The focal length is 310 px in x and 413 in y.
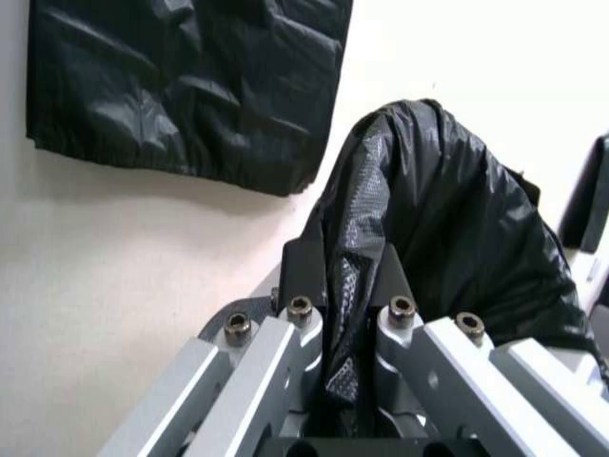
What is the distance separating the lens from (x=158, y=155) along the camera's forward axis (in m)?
0.329

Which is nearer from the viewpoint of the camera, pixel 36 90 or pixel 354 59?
pixel 36 90

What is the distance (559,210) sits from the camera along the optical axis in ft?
3.261

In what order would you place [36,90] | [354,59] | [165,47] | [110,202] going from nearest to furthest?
1. [36,90]
2. [165,47]
3. [110,202]
4. [354,59]

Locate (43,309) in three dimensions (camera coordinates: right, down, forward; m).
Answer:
(-0.300, 0.068, 0.354)

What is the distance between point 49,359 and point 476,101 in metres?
0.792

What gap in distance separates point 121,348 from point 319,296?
0.411m

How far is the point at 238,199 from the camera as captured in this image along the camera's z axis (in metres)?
0.444

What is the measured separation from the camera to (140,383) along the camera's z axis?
1.441 feet

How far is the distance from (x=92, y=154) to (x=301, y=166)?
0.774 ft

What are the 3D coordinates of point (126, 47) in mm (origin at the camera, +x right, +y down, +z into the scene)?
(-164, -126, 284)

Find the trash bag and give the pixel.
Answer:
(457, 216)

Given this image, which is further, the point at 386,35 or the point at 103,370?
the point at 386,35

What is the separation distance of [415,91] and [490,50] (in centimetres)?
21.2

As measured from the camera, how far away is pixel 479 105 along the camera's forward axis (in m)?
0.658

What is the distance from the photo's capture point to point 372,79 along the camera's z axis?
505mm

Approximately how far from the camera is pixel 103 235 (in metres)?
0.366

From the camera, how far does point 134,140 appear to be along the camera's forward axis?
30.8 cm
